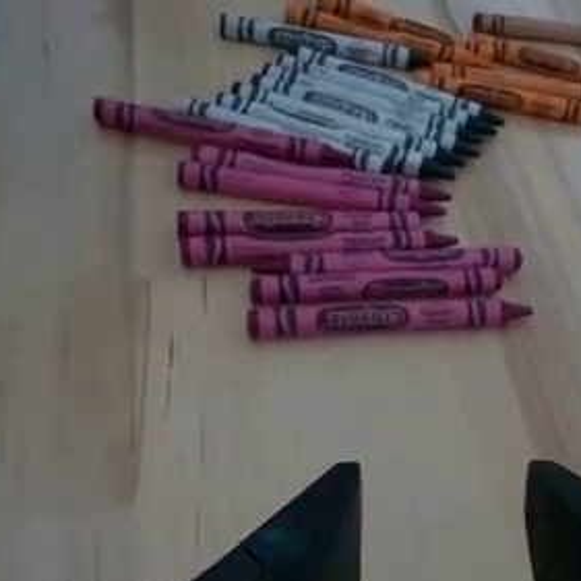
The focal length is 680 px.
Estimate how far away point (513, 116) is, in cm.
28.6
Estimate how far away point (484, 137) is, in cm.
27.3
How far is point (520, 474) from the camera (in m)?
0.189
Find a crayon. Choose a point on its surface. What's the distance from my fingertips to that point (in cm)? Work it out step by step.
Where the fingertips would meet: at (444, 489), depth ≈ 10.9 cm
Crayon: at (292, 321), depth ≈ 19.6 cm
Ahead = object depth - fingertip depth = 19.6 - 10.9 = 8.7 cm
Right of the fingertips ≈ -3.6 cm
Down from the fingertips ≈ -3.4 cm
Straight-line distance = √(ahead² + right² + down²) = √(8.7² + (-3.6)² + (-3.4)²) = 10.0 cm
